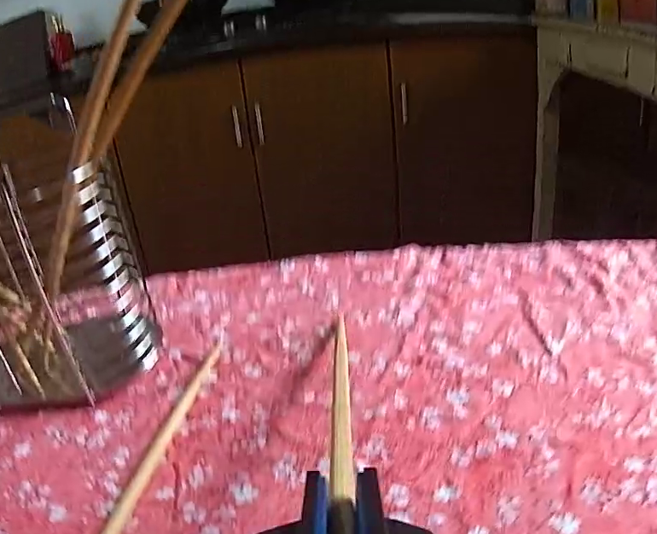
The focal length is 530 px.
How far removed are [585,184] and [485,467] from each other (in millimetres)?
1043

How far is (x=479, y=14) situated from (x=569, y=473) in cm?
187.3

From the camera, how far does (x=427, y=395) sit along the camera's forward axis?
0.869ft

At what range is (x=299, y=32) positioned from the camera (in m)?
1.260

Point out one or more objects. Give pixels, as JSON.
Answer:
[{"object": "wire holder", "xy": [37, 281]}]

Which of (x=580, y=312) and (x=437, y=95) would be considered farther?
(x=437, y=95)

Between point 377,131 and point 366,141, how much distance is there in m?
0.039

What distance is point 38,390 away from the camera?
0.282 m

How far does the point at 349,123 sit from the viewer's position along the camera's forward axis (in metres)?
1.358

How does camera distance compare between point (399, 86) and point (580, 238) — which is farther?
point (399, 86)

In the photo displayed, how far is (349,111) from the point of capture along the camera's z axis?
1345 millimetres

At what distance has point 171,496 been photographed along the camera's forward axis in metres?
0.218

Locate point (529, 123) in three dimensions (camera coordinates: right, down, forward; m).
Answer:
(0.554, -0.421, 1.366)

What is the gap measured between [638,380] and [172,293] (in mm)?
325

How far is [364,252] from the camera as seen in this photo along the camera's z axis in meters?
1.546

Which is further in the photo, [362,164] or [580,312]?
[362,164]

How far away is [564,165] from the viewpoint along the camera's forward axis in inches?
46.30

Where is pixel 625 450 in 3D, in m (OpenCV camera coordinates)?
(0.144, 0.084, 0.213)
